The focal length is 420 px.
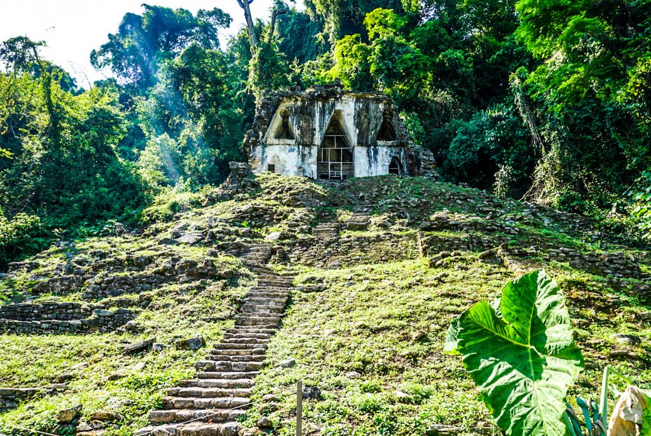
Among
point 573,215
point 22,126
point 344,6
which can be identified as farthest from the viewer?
point 344,6

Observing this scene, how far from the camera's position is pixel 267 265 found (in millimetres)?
12125

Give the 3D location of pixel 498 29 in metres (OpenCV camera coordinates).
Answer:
(11.50, -12.54, 27.66)

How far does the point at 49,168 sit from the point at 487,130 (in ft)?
72.9

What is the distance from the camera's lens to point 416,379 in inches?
233

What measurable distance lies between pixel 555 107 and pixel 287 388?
13.3 metres

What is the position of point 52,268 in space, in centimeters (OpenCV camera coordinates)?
(-829, 152, 1260)

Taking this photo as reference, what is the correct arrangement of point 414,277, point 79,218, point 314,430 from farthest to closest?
point 79,218 → point 414,277 → point 314,430

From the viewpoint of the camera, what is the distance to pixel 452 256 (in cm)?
1046

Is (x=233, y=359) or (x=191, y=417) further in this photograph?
(x=233, y=359)

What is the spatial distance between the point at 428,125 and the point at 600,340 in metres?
20.7

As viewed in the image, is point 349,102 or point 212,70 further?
point 212,70

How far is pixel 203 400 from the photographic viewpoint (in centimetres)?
590

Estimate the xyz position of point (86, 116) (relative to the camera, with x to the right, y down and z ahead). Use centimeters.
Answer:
(-1350, -572, 2348)

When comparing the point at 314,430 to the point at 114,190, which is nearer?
the point at 314,430

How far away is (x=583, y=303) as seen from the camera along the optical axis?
7.76 metres

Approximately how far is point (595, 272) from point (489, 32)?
2309 centimetres

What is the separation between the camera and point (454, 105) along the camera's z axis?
2556 centimetres

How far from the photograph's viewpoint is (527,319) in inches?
137

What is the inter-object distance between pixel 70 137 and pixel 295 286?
18.2m

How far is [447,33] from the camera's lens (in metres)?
27.1

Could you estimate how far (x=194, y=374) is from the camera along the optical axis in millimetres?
6703

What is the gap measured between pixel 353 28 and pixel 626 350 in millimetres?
31992
